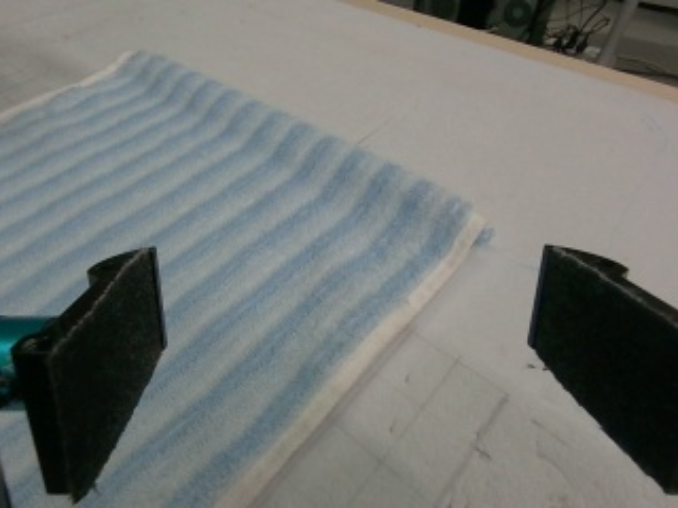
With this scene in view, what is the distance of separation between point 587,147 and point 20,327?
0.954 ft

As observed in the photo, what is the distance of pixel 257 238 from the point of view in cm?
20.9

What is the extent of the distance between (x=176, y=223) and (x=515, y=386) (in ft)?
0.517

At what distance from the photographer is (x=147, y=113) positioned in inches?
10.95

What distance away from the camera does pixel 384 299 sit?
19.1 centimetres

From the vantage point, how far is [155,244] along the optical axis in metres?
0.201

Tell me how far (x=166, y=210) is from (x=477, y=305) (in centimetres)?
14.8

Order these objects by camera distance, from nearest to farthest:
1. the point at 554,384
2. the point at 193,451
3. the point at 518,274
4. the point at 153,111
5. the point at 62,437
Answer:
1. the point at 62,437
2. the point at 193,451
3. the point at 554,384
4. the point at 518,274
5. the point at 153,111

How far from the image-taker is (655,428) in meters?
0.073

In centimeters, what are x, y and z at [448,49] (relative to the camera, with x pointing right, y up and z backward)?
(8.3, 15.7, -36.0)

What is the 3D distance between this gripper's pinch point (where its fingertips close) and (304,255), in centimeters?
9.2

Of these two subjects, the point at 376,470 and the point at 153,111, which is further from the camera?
the point at 153,111

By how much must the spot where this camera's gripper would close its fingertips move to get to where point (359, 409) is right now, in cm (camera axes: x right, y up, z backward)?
(0.8, -4.7, -4.5)

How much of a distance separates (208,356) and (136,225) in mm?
82

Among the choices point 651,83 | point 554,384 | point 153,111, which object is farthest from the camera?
point 651,83

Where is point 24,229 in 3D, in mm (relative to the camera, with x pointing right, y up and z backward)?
(-147, 11, -202)

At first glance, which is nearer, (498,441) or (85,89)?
(498,441)

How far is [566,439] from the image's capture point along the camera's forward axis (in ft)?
0.512

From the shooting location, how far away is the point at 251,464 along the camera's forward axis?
0.142 m

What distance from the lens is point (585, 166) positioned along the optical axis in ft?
0.860

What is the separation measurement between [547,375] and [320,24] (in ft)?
1.082

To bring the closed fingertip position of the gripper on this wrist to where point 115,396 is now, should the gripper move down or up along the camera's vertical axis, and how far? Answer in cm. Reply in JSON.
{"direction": "down", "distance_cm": 1.9}

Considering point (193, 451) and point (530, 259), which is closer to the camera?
point (193, 451)

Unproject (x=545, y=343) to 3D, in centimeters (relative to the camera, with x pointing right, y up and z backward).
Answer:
(4.2, -1.8, -9.8)

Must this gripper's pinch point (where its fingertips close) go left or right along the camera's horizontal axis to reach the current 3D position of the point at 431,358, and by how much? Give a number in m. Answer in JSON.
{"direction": "right", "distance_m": 0.035}

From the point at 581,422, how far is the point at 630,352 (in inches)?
3.92

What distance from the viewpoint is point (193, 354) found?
16.6cm
